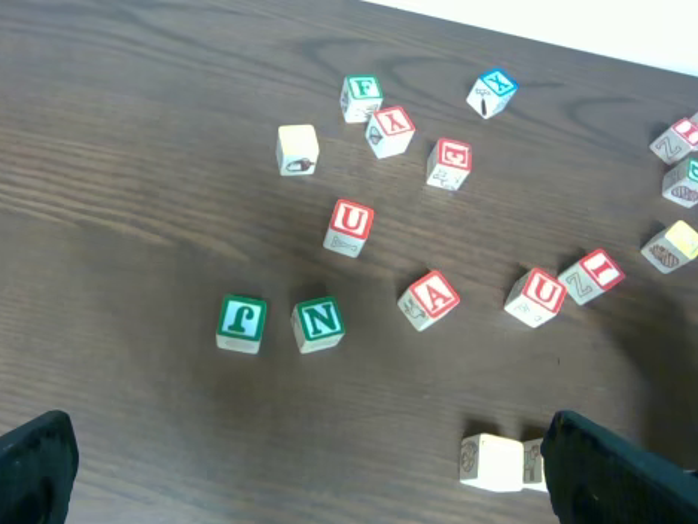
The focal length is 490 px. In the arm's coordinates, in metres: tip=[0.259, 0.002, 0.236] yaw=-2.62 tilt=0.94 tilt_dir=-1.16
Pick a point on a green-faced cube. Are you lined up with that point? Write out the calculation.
Green-faced cube: pixel (244, 310)
Going straight down, the gripper lands at: (246, 493)
Gap right in the picture ~ -0.010 m
Gap up in the picture ~ 0.113 m
Picture right, in the arm's axes = (cos(yaw), sin(yaw)) = (cos(-2.62), sin(-2.62)) = (-0.867, -0.498)
Picture up, in the arm's axes = (-sin(yaw), cos(yaw)) = (0.498, -0.867)
Move = gap right * picture right + gap up * picture up = -0.010 * (-0.867, -0.498) + 0.113 * (0.498, -0.867) = (0.065, -0.093) m
Target = tip + move = (0.259, 0.002) + (0.065, -0.093) = (0.324, -0.091) m
Distance to move = sqrt(0.065**2 + (-0.093)**2) = 0.113 m
Lined up (within 0.02 m)? 0.113 >= 0.02, so no
